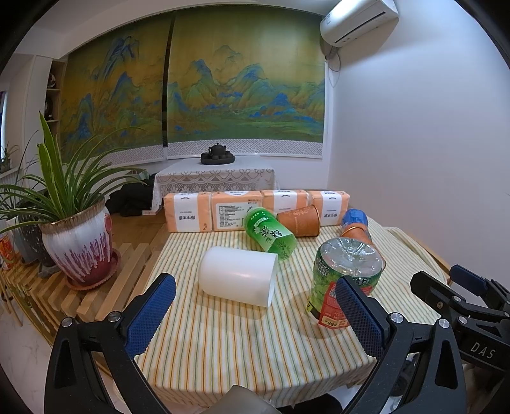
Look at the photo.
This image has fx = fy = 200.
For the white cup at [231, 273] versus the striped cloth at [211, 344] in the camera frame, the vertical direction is up.
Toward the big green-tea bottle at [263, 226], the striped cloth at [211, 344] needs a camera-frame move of 66 millimetres right, 135 millimetres up and 169 millimetres forward.
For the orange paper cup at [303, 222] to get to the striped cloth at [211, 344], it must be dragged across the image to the left.
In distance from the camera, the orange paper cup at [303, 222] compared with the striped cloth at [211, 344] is farther.
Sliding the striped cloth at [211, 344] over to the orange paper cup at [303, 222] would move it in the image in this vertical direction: up.
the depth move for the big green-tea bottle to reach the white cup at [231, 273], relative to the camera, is closer
